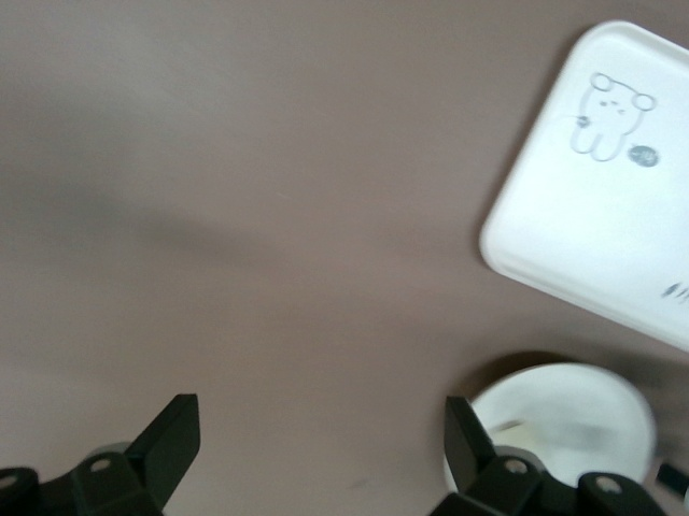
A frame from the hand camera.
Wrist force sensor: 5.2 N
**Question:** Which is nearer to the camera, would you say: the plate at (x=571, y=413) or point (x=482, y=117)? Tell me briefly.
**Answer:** That's point (x=482, y=117).

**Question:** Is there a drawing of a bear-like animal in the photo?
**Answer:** Yes, there is

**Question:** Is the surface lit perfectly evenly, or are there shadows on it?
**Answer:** There are shadows on it

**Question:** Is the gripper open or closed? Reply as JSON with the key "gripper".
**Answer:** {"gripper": "open"}

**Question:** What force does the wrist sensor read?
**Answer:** 5.2 N

